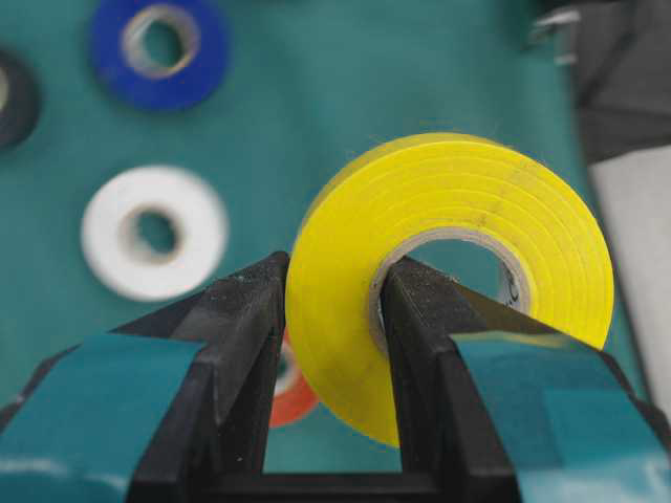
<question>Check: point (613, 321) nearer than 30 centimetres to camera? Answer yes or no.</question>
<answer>No</answer>
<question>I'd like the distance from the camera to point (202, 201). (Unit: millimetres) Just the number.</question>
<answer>386</answer>
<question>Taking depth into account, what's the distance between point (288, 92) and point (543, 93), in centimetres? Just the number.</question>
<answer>15</answer>
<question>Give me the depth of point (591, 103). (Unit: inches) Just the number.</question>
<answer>16</answer>
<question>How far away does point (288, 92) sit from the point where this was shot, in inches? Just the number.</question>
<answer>16</answer>
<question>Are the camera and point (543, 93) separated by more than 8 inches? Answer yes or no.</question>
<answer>Yes</answer>
